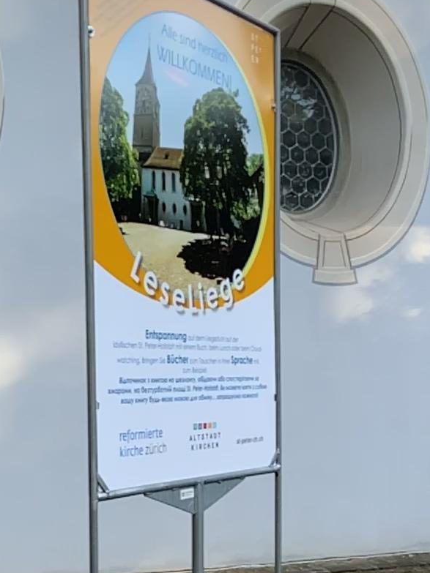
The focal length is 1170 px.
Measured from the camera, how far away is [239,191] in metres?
3.36

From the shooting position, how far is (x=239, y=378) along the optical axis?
3.34 m

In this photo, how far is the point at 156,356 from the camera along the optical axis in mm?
3000

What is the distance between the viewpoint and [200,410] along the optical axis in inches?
125

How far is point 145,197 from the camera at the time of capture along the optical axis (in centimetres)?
301
